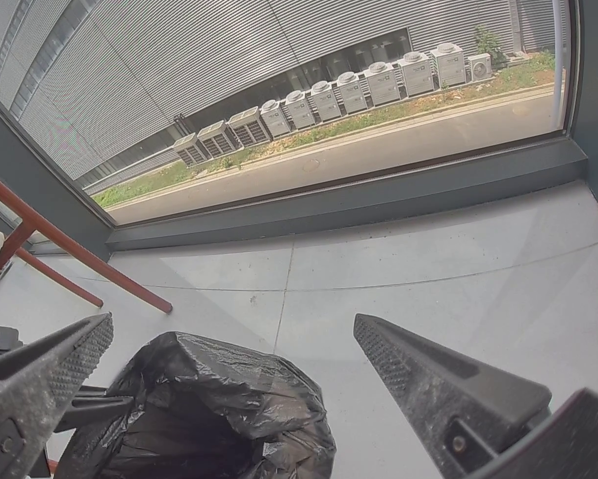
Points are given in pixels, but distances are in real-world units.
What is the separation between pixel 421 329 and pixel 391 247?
6.26 inches

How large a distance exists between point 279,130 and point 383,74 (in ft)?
0.71

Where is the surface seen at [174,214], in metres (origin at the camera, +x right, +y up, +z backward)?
(-0.386, 0.070, -0.730)

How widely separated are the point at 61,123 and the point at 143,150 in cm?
29.6

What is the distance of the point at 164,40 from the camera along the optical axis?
1.051ft

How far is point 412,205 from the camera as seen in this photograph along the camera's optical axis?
0.48 metres

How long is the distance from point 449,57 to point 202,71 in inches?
16.83

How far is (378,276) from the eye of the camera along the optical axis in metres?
0.47

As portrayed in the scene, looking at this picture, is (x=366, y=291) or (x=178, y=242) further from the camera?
(x=178, y=242)

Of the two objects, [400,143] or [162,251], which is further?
[162,251]

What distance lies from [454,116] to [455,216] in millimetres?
183

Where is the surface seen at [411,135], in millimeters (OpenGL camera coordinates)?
(220, 186, -454)

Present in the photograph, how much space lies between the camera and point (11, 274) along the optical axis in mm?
1353

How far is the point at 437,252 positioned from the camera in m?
0.45

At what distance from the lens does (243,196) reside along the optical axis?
63.0 centimetres

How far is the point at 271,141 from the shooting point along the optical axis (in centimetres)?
48.9

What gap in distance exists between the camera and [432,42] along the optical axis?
316mm

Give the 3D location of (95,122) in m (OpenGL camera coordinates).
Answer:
(-0.509, 0.287, -0.464)

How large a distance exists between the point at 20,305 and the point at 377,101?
192.7 centimetres

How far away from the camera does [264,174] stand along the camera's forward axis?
566mm

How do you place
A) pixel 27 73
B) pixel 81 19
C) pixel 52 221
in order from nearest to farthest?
pixel 81 19 < pixel 27 73 < pixel 52 221

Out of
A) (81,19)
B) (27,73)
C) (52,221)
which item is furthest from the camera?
(52,221)

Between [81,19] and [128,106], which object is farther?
[128,106]
